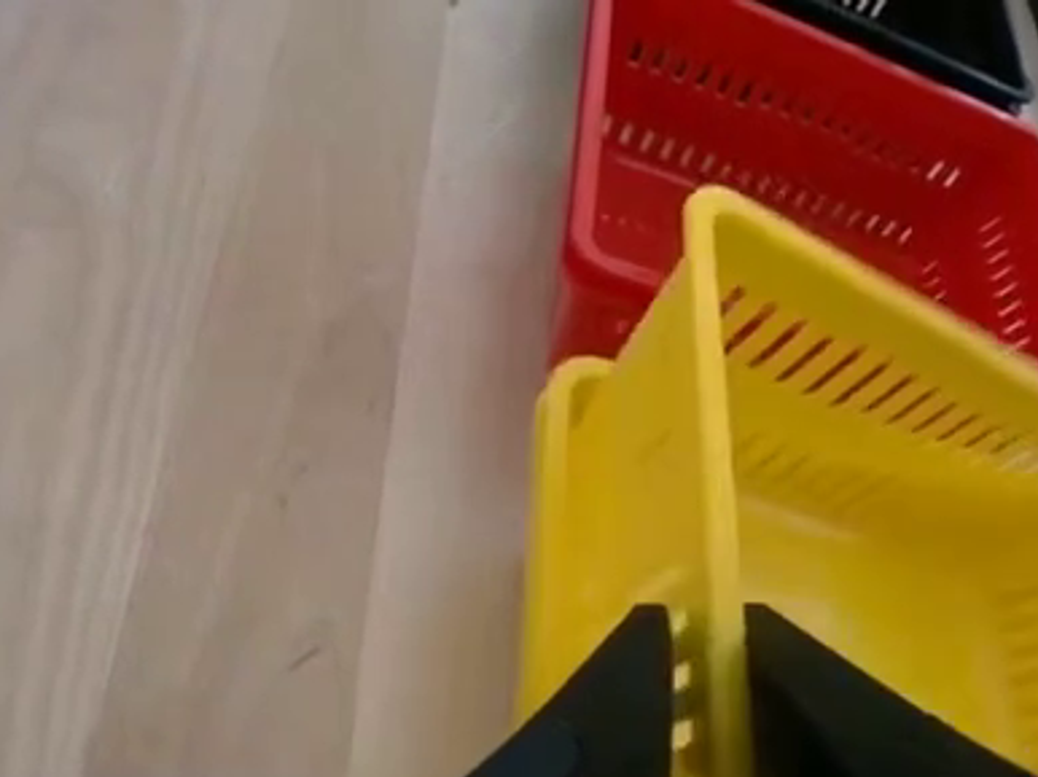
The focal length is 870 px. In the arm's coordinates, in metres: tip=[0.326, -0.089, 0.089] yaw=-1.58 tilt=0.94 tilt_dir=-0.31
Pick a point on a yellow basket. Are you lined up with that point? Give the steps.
Yellow basket: at (816, 458)
Spot straight below the gripper: (695, 638)
Error right in the picture ≈ 0.050 m
Error up in the picture ≈ 0.060 m
Picture right, in the arm's axes = (cos(yaw), sin(yaw)) = (cos(-1.58), sin(-1.58)) = (-0.009, -1.000)
Picture up, in the arm's axes = (-sin(yaw), cos(yaw)) = (1.000, -0.009)
Move = error right * picture right + error up * picture up = 0.050 * (-0.009, -1.000) + 0.060 * (1.000, -0.009) = (0.060, -0.051) m
Goal = tip + move = (0.326, -0.089) + (0.060, -0.051) = (0.386, -0.140) m
Distance to move = sqrt(0.060^2 + (-0.051)^2) = 0.079 m
Lined up (within 0.02 m)? 0.079 >= 0.02, so no
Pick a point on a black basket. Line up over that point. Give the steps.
Black basket: at (923, 49)
Spot straight below the gripper: (695, 638)
Error right in the picture ≈ 0.106 m
Error up in the picture ≈ 0.221 m
Picture right, in the arm's axes = (cos(yaw), sin(yaw)) = (cos(-1.58), sin(-1.58)) = (-0.009, -1.000)
Picture up, in the arm's axes = (-sin(yaw), cos(yaw)) = (1.000, -0.009)
Move = error right * picture right + error up * picture up = 0.106 * (-0.009, -1.000) + 0.221 * (1.000, -0.009) = (0.220, -0.108) m
Goal = tip + move = (0.326, -0.089) + (0.220, -0.108) = (0.546, -0.197) m
Distance to move = sqrt(0.220^2 + (-0.108)^2) = 0.245 m
Lined up before the move (within 0.02 m)? 0.245 >= 0.02, so no
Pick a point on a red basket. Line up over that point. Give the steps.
Red basket: at (738, 103)
Spot straight below the gripper: (695, 638)
Error right in the picture ≈ 0.048 m
Error up in the picture ≈ 0.189 m
Picture right, in the arm's axes = (cos(yaw), sin(yaw)) = (cos(-1.58), sin(-1.58)) = (-0.009, -1.000)
Picture up, in the arm's axes = (-sin(yaw), cos(yaw)) = (1.000, -0.009)
Move = error right * picture right + error up * picture up = 0.048 * (-0.009, -1.000) + 0.189 * (1.000, -0.009) = (0.189, -0.050) m
Goal = tip + move = (0.326, -0.089) + (0.189, -0.050) = (0.515, -0.139) m
Distance to move = sqrt(0.189^2 + (-0.050)^2) = 0.196 m
Lined up before the move (within 0.02 m)? 0.196 >= 0.02, so no
